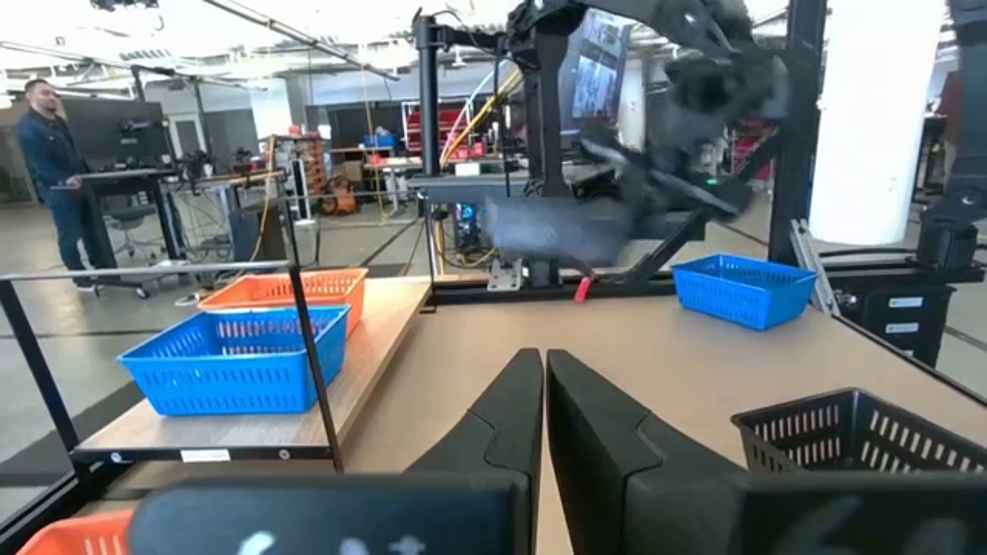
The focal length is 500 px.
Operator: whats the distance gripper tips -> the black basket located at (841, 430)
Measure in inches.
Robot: 14.4in.
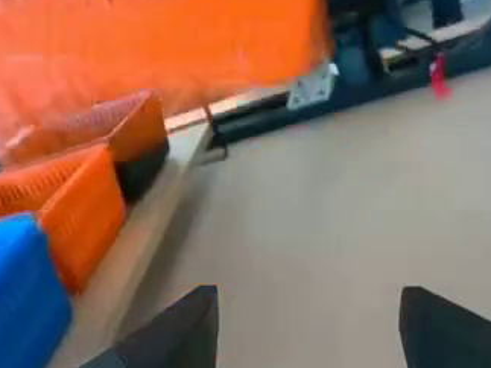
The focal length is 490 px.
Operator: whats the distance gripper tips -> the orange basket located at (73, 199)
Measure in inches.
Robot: 11.4in.
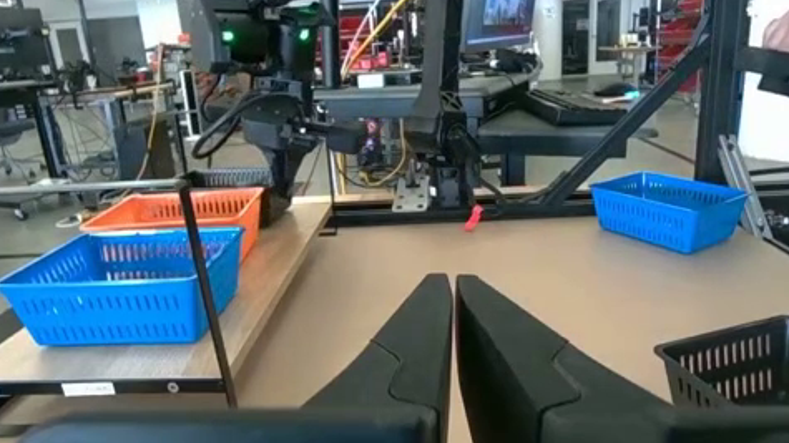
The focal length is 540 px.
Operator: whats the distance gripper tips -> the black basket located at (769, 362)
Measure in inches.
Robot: 14.3in.
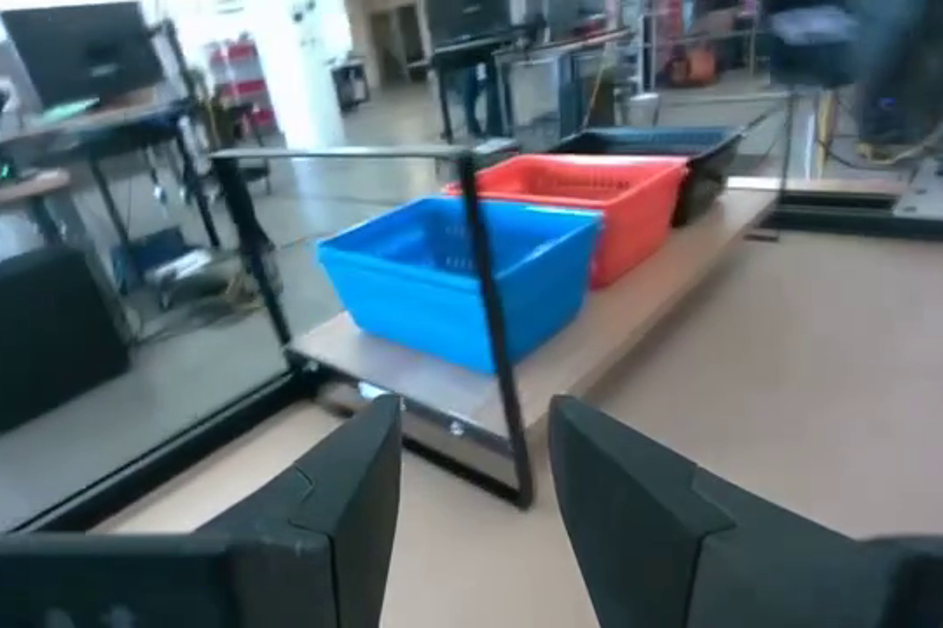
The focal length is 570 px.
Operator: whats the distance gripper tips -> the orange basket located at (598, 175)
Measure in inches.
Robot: 16.3in.
